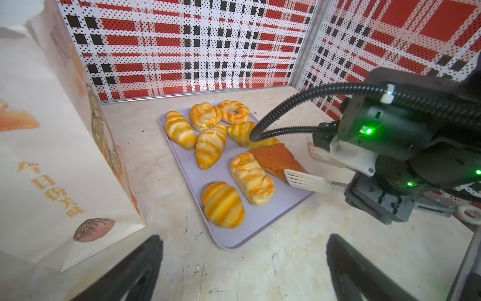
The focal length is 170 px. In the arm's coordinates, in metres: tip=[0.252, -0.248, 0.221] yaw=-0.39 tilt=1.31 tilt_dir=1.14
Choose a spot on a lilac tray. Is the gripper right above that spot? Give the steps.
Lilac tray: pixel (234, 236)
Where the gripper would land: below the image
Gap right in the image ≈ 0.022 m
Gap up in the image ≈ 0.090 m
Image right, in the arm's axes = (cos(yaw), sin(yaw)) = (cos(-0.39), sin(-0.39)) = (0.925, -0.380)
Image up, in the arm's axes = (-sin(yaw), cos(yaw)) = (0.380, 0.925)
Move = gap right * image right + gap up * image up = 0.022 * (0.925, -0.380) + 0.090 * (0.380, 0.925) = (0.055, 0.075) m
Goal = tip + move = (0.252, -0.248) + (0.055, 0.075) = (0.307, -0.173) m
Distance to move = sqrt(0.055^2 + 0.075^2) = 0.093 m
Lined up (within 0.02 m)? 0.093 >= 0.02, so no
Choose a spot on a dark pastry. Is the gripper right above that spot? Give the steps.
Dark pastry: pixel (276, 158)
Where the gripper would land: below the image
Gap right in the image ≈ 0.106 m
Gap up in the image ≈ 0.238 m
Image right, in the arm's axes = (cos(yaw), sin(yaw)) = (cos(-0.39), sin(-0.39)) = (0.925, -0.380)
Image up, in the arm's axes = (-sin(yaw), cos(yaw)) = (0.380, 0.925)
Move = gap right * image right + gap up * image up = 0.106 * (0.925, -0.380) + 0.238 * (0.380, 0.925) = (0.188, 0.180) m
Goal = tip + move = (0.252, -0.248) + (0.188, 0.180) = (0.440, -0.068) m
Distance to move = sqrt(0.188^2 + 0.180^2) = 0.260 m
Lined up (within 0.02 m)? 0.260 >= 0.02, so no
